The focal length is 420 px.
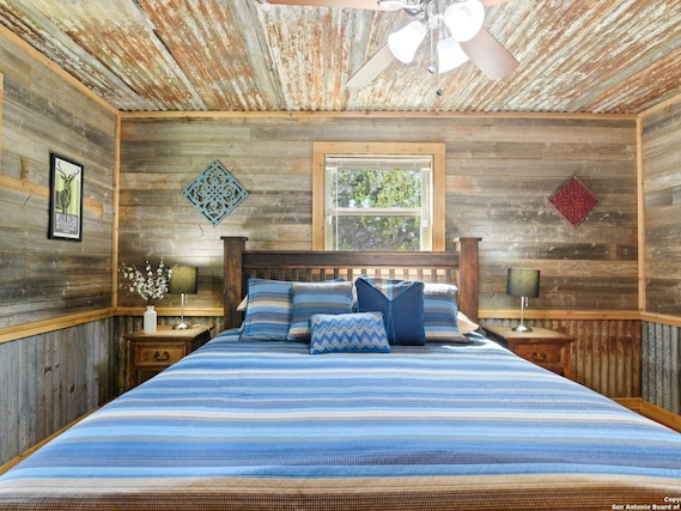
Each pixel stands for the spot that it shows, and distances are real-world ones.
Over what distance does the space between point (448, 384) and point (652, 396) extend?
2.78 m

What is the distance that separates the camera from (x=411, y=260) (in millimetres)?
3382

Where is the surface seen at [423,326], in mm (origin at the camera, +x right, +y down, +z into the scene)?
(512, 440, 2637)

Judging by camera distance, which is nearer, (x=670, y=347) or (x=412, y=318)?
(x=412, y=318)

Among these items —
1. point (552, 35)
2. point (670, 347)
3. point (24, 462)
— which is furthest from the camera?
point (670, 347)

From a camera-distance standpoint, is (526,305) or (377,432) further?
(526,305)

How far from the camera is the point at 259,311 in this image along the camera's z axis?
108 inches

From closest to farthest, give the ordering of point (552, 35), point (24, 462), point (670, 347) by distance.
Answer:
point (24, 462) → point (552, 35) → point (670, 347)

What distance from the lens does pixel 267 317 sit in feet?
8.90

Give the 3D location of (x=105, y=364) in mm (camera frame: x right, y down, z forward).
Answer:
(-1890, 877, 3354)

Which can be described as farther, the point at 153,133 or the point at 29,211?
the point at 153,133

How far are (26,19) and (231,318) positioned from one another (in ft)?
7.20

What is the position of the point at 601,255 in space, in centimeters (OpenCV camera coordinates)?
(220, 0, 360)

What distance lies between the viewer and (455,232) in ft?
11.7

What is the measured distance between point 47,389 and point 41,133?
162 cm

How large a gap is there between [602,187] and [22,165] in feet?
14.0

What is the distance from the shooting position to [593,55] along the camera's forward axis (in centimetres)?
263

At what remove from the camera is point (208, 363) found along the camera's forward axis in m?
2.01

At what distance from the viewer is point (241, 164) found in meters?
3.55

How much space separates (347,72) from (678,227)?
2732mm

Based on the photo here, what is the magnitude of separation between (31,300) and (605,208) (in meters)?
4.30

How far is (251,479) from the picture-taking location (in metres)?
1.01

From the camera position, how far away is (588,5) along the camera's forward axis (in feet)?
7.01
